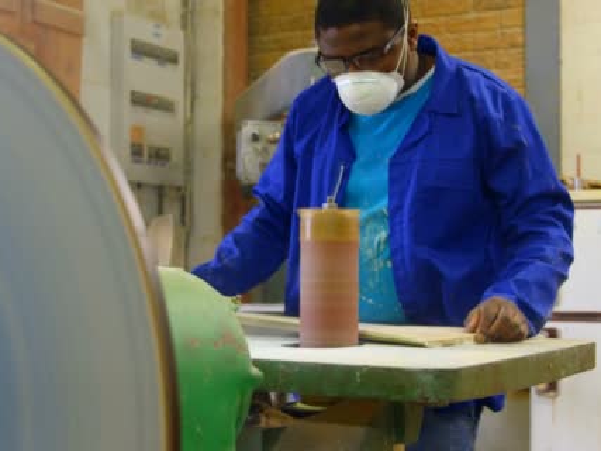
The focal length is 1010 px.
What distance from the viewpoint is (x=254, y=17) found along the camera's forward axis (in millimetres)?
5555

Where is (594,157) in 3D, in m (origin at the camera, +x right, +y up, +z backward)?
(1.35, 0.31, -4.62)

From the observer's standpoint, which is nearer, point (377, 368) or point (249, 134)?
point (377, 368)

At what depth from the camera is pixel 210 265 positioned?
6.27ft

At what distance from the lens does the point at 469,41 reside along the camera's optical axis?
4.93 metres

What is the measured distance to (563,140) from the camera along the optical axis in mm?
4689

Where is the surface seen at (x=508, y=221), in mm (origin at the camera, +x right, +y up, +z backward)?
(358, 6, -1735)

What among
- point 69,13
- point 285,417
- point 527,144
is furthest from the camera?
point 69,13

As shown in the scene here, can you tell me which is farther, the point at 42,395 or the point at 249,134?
the point at 249,134

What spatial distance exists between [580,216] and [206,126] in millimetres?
2099

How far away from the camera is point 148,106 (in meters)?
4.77

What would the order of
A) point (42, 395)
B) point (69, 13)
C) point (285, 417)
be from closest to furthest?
point (42, 395)
point (285, 417)
point (69, 13)

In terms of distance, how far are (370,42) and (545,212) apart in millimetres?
427

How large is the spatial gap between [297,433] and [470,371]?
0.30 m

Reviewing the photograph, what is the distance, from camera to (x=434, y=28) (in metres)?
5.03

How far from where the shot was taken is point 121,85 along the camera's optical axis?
458cm

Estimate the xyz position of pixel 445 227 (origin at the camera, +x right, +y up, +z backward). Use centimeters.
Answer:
(25, 0, -174)

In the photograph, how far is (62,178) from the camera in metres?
0.60

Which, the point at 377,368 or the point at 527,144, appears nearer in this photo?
the point at 377,368

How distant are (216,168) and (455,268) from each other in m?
3.57

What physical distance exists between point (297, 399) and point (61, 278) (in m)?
0.88

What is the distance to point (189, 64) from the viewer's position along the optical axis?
5.18 m

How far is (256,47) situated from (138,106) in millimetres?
1062
